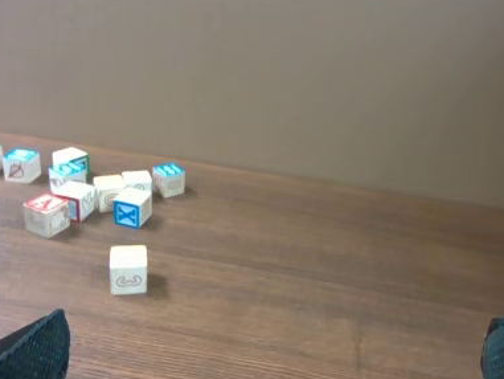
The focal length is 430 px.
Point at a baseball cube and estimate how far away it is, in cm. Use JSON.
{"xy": [23, 168], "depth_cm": 50.6}
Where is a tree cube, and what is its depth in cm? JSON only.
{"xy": [46, 208], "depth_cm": 42.0}
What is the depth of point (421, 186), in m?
0.64
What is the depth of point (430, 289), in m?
0.44
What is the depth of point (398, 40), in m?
0.56
